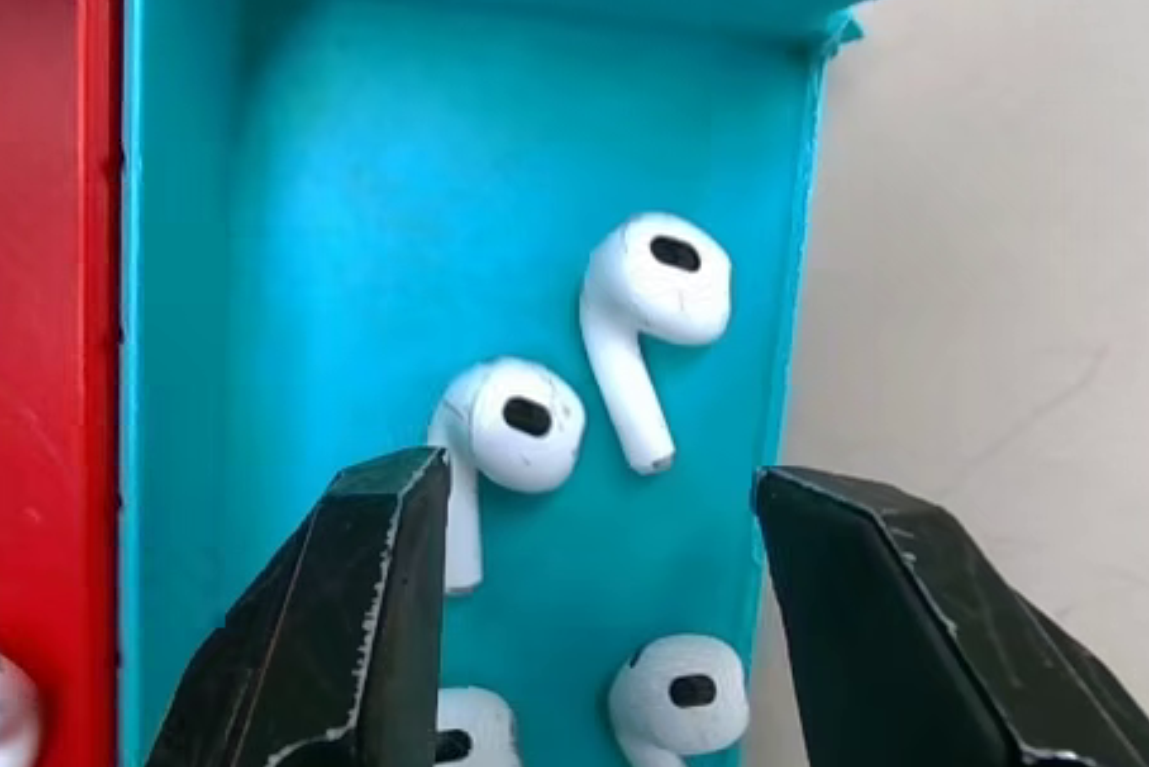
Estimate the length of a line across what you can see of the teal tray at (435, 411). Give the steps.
True span ≈ 8.1 cm
Opposite edges: (123, 378), (780, 449)
Span in pixels = √((780 − 123)² + (449 − 378)²) = 661 px
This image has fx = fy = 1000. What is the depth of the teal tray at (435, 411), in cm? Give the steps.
Distance = focal length × true span / span in pixels = 1000 × 8.1 / 661 = 12.3 cm
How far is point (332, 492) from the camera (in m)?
0.09
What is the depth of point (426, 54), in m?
0.12
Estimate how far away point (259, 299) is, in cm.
12.7
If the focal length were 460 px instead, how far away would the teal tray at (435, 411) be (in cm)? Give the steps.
Distance = focal length × true span / span in pixels = 460 × 8.1 / 661 = 5.6 cm
